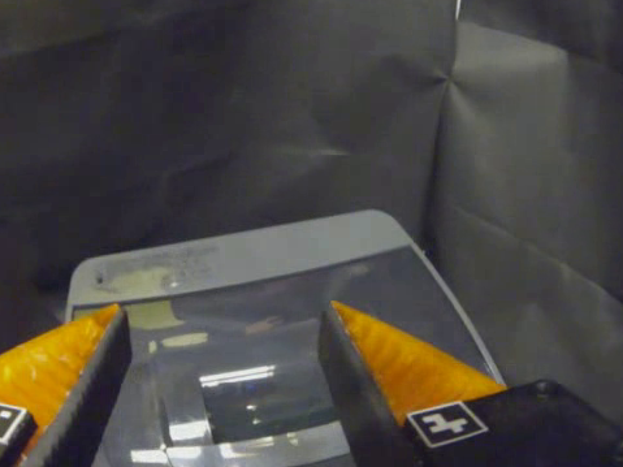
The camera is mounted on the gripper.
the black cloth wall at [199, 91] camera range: 63.8 centimetres.
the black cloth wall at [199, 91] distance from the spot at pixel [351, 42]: 27.4 centimetres.
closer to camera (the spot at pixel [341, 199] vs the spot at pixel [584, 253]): The spot at pixel [584, 253].
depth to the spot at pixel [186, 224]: 86.3 centimetres.
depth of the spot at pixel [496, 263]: 74.0 centimetres.
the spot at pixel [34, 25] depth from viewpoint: 42.6 centimetres.
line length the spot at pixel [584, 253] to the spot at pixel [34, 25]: 96.9 centimetres.
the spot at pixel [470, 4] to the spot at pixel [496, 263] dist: 52.3 centimetres.
